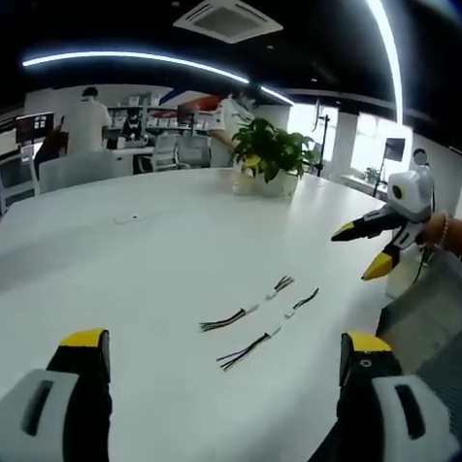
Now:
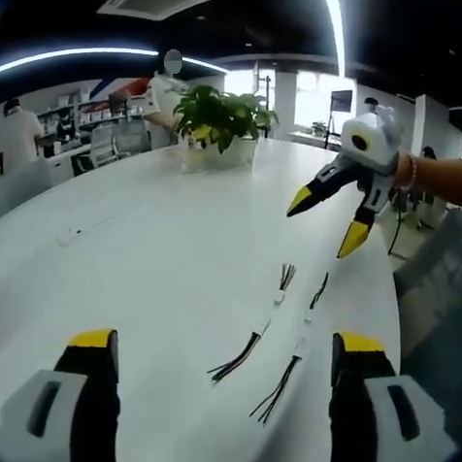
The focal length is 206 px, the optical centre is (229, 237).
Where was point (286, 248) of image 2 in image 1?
[293, 265]
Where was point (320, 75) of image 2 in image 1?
[380, 119]
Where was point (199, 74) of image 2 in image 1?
[265, 101]
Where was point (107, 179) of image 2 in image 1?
[164, 183]
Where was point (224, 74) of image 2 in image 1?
[290, 105]
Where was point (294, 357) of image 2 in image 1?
[265, 334]
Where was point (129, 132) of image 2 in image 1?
[192, 145]
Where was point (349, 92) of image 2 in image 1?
[402, 141]
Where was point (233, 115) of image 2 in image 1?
[282, 151]
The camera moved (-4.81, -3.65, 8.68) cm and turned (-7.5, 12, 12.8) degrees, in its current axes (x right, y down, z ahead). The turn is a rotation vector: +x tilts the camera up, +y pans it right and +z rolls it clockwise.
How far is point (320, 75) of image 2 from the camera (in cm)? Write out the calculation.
In image 1: (380, 119)
Lens distortion: too large to triangulate
Depth ≈ 330.8 cm
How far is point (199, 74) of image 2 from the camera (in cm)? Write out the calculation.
In image 1: (265, 101)
Lens distortion: too large to triangulate
Depth ≈ 440.4 cm
